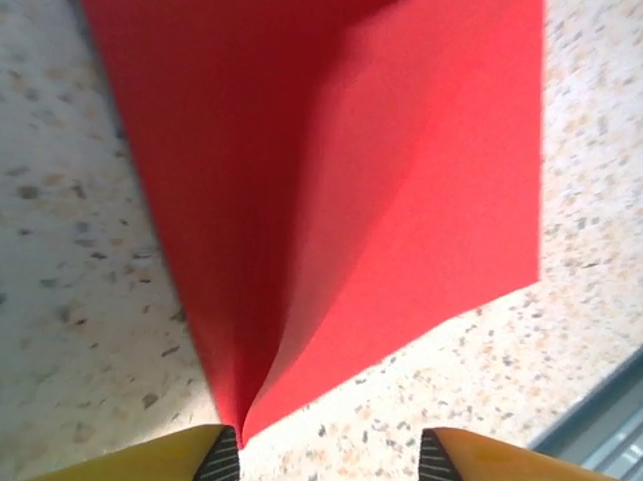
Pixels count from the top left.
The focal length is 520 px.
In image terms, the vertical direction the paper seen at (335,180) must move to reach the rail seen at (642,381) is down.
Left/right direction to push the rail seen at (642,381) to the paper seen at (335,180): left.
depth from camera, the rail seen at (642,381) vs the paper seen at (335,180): farther
